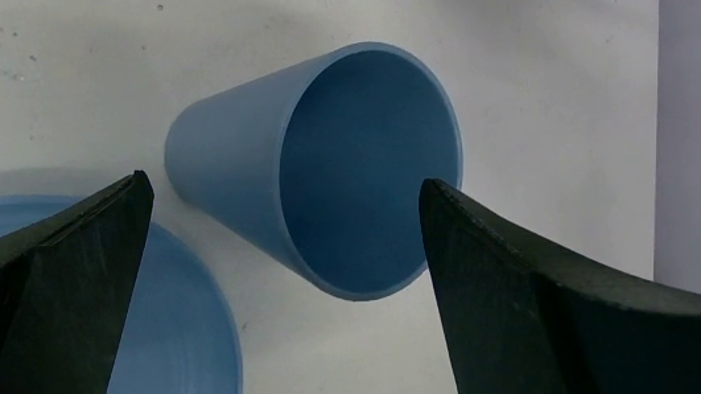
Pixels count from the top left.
[request] The gripper tips — how far from the blue tumbler located at column 310, row 157?
[reply] 4 inches
[request] distance gripper fingertips→the blue plate located at column 176, row 382?
A) 7 inches
B) 53 inches
C) 13 inches
D) 26 inches
[reply] A
